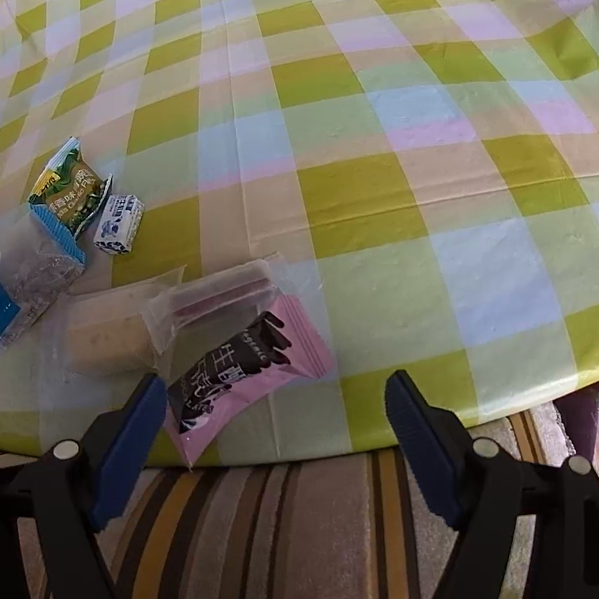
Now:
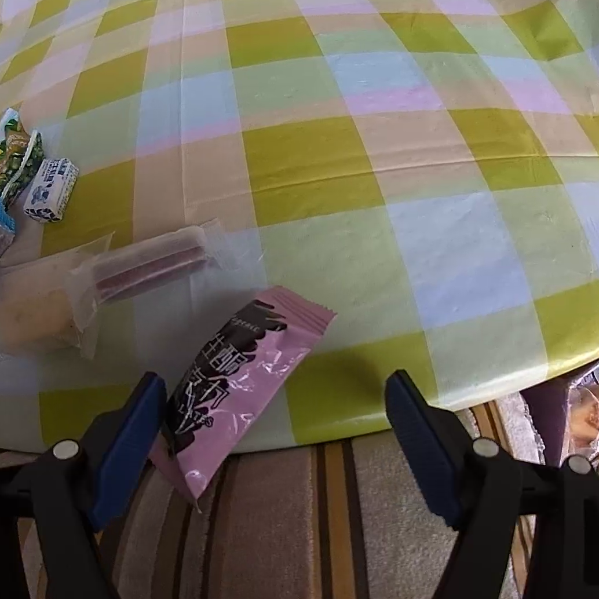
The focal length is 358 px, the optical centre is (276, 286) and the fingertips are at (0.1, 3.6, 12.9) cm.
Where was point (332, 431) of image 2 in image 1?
[384, 438]
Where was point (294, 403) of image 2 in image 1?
[350, 415]
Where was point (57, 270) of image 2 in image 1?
[132, 299]
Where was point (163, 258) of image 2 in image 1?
[234, 288]
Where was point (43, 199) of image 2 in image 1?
[113, 233]
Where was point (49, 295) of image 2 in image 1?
[125, 320]
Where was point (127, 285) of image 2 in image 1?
[203, 313]
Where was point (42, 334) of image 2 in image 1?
[119, 356]
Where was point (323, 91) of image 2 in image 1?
[367, 128]
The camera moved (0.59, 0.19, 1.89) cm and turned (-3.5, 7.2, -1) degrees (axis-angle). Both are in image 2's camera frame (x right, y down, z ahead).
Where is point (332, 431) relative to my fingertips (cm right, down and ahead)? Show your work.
Match in image 1: (384, 438)
Lens distortion: too large to triangulate
Depth by eye ≈ 12.3 cm
Right of the camera ≈ 2.0 cm
Down from the camera ≈ 5.3 cm
From the fingertips = (right, down, depth) − fingertips = (2.0, 5.3, 12.3) − (0.1, 3.6, 12.9) = (1.9, 1.7, -0.6) cm
Between the fingers? maybe
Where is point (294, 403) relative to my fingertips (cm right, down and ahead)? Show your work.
Match in image 1: (350, 415)
Lens distortion: too large to triangulate
Depth by eye ≈ 12.6 cm
Right of the camera ≈ 0.6 cm
Down from the camera ≈ 4.3 cm
From the fingertips = (right, down, depth) − fingertips = (0.6, 4.3, 12.6) − (0.1, 3.6, 12.9) = (0.5, 0.7, -0.3) cm
Between the fingers? yes
